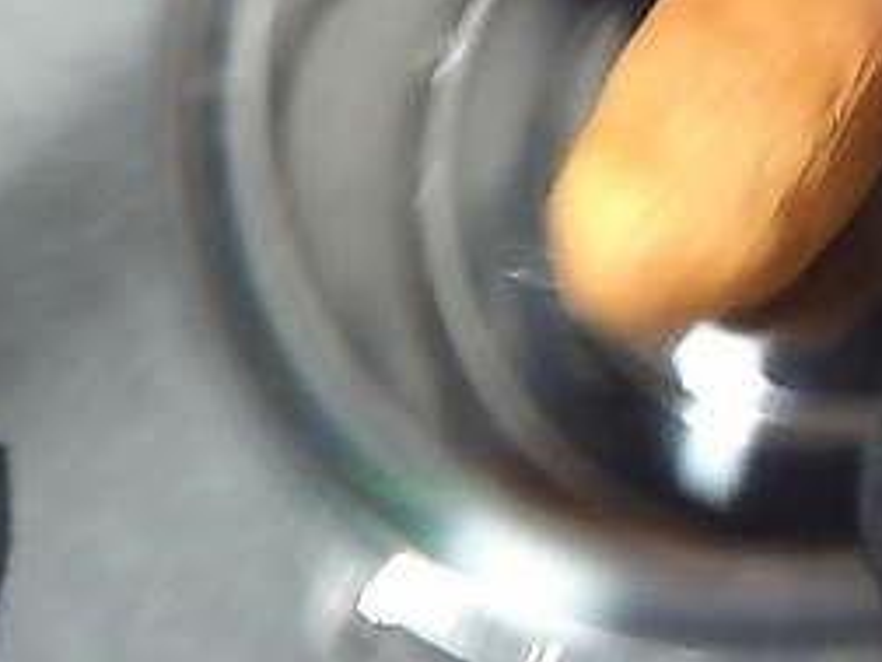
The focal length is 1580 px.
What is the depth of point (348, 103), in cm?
35.7
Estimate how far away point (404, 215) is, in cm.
36.9
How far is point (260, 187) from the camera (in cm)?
31.8
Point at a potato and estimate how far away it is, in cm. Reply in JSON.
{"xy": [750, 113], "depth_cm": 30.0}
